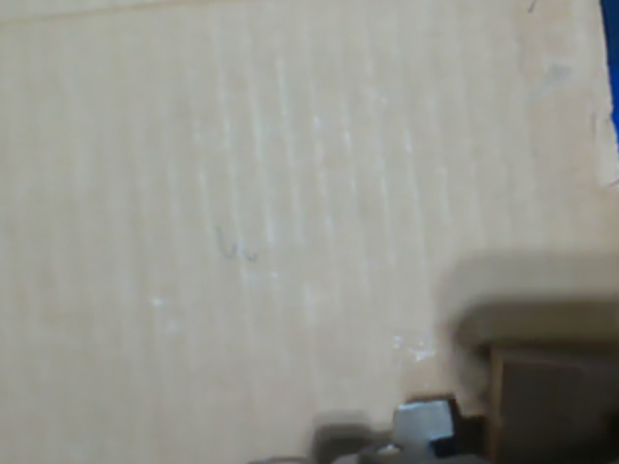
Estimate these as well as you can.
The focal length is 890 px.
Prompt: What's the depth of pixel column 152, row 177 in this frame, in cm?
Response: 24.0 centimeters

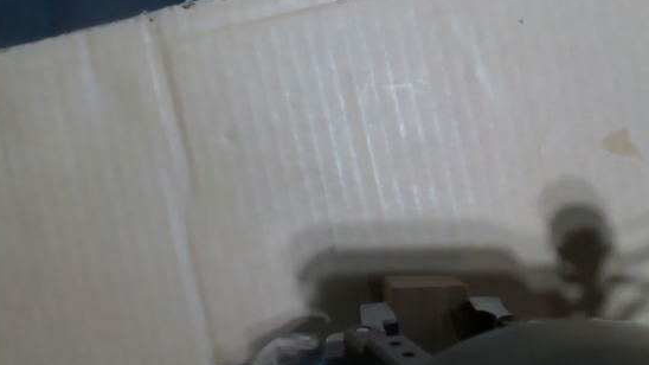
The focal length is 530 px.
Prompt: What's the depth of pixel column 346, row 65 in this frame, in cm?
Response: 24.1 centimeters

